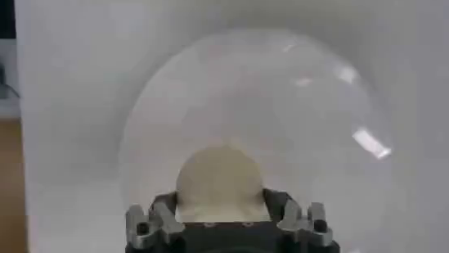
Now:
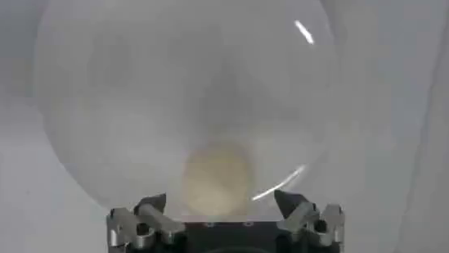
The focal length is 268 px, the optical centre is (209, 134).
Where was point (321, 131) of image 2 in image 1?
[384, 198]
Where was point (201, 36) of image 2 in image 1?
[259, 120]
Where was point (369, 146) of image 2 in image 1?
[438, 209]
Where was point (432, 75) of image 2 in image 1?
out of view
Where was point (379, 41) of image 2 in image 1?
[431, 104]
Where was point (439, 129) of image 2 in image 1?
out of view
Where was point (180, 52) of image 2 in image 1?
[241, 136]
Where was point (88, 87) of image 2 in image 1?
[162, 174]
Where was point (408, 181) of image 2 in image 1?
out of view
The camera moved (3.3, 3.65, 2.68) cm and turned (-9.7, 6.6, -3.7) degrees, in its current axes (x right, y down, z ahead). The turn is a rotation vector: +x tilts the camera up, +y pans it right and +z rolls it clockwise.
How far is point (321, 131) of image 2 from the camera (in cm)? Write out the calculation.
Match in image 1: (384, 198)
Lens distortion: small
Without the rotation = (384, 198) rotated by (9.7, -6.6, 3.7) degrees = (336, 158)
Disparity in y = 158 - 131 = 27 px
Pixels from centre = 158 - 134 = 24 px
Depth = (focal length × move down - pixels from centre × move ahead) / disparity = (268 × 3.65 - 24 × 2.68) / 27 = (978.2 - 64.32) / 27 = 913.88 / 27 = 33.8 cm
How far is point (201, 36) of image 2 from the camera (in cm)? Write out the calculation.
Match in image 1: (259, 120)
Lens distortion: small
Without the rotation = (259, 120) rotated by (9.7, -6.6, 3.7) degrees = (231, 77)
Disparity in y = 77 - 36 = 41 px
Pixels from centre = 77 - 134 = -57 px
Depth = (focal length × move down - pixels from centre × move ahead) / disparity = (268 × 3.65 - (-57) × 2.68) / 41 = (978.2 - (-152.76)) / 41 = 1130.96 / 41 = 27.6 cm
